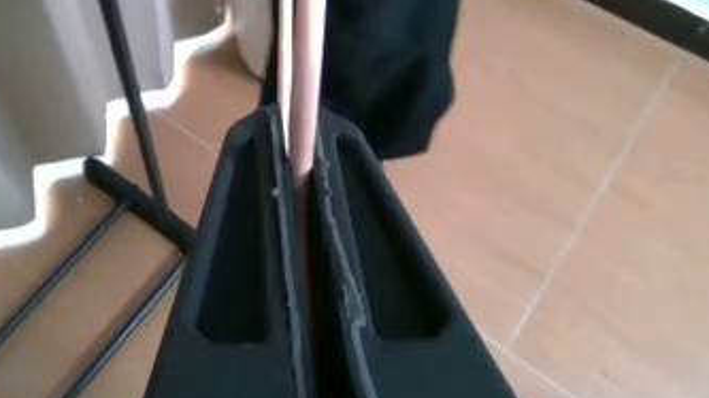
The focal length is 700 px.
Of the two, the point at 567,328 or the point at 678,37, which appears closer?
the point at 567,328

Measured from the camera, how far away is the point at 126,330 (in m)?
1.150

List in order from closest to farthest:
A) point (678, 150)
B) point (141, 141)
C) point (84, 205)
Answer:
point (141, 141) < point (84, 205) < point (678, 150)

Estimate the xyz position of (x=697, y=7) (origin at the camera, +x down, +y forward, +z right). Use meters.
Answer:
(-0.400, 1.547, 0.695)

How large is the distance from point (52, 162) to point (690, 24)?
1338 millimetres

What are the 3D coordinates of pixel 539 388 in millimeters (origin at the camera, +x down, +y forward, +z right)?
(307, 1214, 291)

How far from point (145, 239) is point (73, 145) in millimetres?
219

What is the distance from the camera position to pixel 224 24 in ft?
4.795

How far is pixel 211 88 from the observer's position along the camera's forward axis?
142.8cm

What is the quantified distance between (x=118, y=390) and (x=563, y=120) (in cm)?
101.0

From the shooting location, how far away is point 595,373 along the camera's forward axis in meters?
1.243

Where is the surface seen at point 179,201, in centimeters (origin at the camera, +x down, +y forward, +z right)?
(0.4, 129.2, -33.5)

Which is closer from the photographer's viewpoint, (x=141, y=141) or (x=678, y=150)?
(x=141, y=141)

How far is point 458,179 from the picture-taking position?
1.399 metres

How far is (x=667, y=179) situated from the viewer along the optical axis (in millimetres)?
1452

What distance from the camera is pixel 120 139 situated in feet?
4.392

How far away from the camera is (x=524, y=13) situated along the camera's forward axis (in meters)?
1.632

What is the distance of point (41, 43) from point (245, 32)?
1.480 feet

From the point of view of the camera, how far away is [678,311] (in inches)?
51.79

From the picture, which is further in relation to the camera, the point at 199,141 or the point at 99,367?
the point at 199,141

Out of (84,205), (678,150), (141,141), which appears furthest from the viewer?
(678,150)

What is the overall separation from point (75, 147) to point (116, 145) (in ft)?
0.365

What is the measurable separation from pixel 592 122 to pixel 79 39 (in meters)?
1.023
